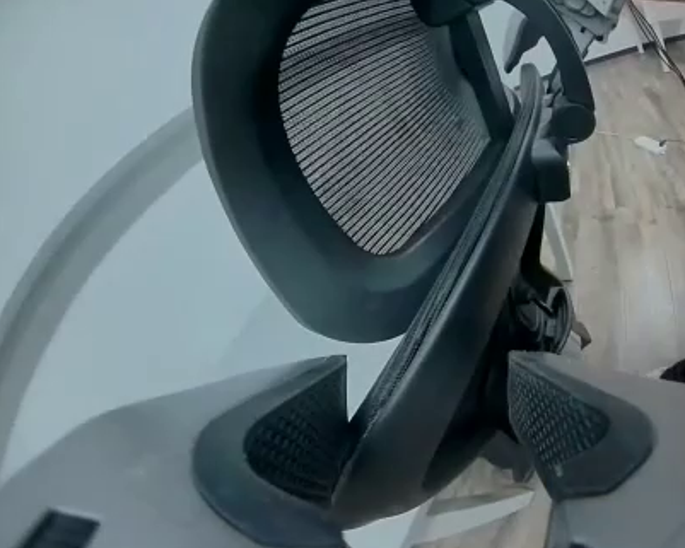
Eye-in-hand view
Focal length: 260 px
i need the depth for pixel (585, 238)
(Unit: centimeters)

Around 85.6 cm.

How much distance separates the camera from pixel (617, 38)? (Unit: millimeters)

Around 1034 mm.

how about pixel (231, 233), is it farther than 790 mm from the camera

Yes.

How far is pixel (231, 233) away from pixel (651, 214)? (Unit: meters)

Around 1.858 m.

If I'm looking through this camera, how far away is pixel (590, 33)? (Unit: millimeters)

Around 132 mm.

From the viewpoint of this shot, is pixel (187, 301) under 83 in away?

Yes.

